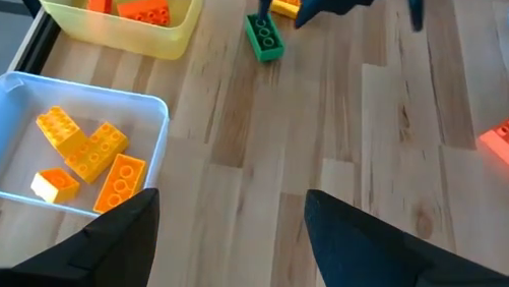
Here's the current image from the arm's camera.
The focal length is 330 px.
Measured from the gripper's fingertips, which is farther: the green block near (261, 30) or the yellow studded plastic brick near (89, 160)?
The green block.
Across the image, toward the yellow studded plastic brick near (89, 160), which way does the orange-red studded block near (507, 139) need to go? Left or right?
Left.
Relative to where the orange-red studded block near (507, 139) is in the frame, is the green block near (261, 30) up or down?
Up.
